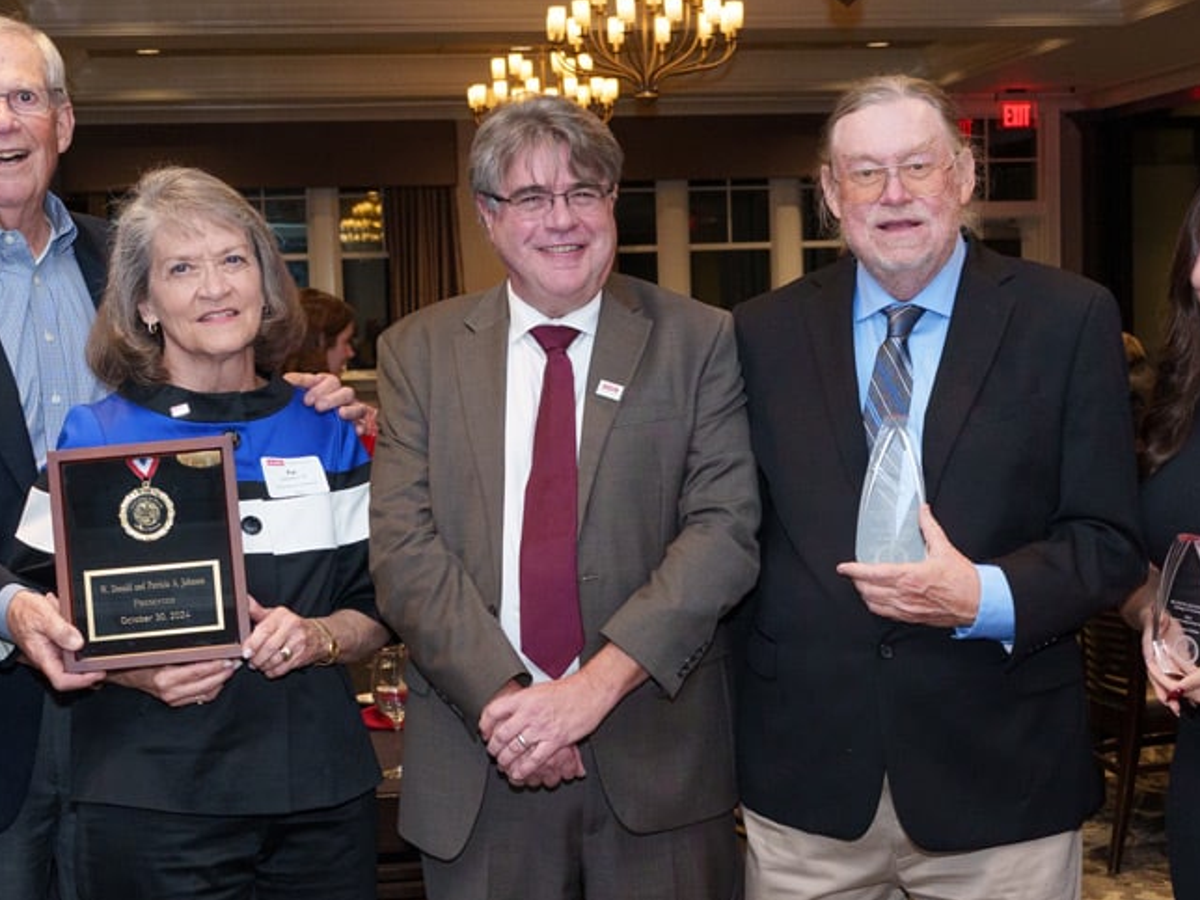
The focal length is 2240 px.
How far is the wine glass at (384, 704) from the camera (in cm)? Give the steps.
Opposite edges: (398, 645), (387, 779)
Real size ≈ 27.1 cm
Size in pixels = √((398 - 387)² + (779 - 645)²) = 134 px
Depth = focal length · real size / size in pixels = 2240 · 27.1 / 134 = 453.0 cm
